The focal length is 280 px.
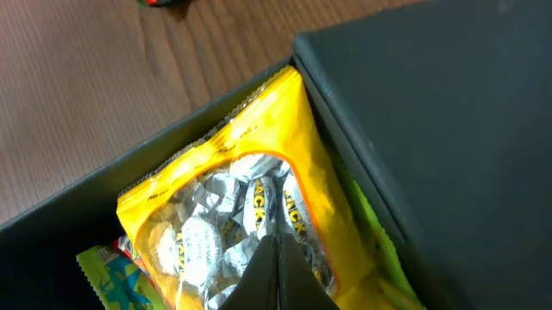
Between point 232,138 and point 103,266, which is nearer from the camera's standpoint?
point 232,138

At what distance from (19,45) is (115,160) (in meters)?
0.205

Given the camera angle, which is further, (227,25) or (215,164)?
(227,25)

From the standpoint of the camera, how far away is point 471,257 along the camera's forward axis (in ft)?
0.308

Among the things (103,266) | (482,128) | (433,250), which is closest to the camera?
(433,250)

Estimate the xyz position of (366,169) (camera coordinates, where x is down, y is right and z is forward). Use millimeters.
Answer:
(5, 33, 97)

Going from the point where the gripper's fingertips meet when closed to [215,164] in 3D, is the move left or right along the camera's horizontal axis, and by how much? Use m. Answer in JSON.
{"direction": "left", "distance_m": 0.024}

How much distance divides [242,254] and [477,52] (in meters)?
0.139

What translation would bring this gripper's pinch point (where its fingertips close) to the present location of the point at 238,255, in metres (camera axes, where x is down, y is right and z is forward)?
(0.006, -0.014, 0.018)

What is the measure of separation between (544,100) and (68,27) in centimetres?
31.4

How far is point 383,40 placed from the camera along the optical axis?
114mm

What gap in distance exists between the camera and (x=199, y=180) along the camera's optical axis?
0.389 feet

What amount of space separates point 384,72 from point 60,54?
0.243m

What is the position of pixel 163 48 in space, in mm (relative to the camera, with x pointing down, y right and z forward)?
(-78, -81, 206)

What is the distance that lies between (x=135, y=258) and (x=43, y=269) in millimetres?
49

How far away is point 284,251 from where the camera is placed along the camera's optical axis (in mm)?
78

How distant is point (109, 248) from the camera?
16.3cm

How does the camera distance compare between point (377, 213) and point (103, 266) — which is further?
point (103, 266)

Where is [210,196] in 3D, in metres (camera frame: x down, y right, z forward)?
(0.018, -0.026, 0.117)

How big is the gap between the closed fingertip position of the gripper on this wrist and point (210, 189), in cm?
4.0

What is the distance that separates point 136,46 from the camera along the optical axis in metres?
0.209

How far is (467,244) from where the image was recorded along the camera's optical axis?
95 mm

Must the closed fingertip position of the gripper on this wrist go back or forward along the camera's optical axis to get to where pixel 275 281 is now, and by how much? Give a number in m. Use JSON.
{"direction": "back", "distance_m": 0.027}

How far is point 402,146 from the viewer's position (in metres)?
0.100

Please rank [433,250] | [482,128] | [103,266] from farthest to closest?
1. [103,266]
2. [482,128]
3. [433,250]

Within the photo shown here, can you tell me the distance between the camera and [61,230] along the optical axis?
14.0 centimetres

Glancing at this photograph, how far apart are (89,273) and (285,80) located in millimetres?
146
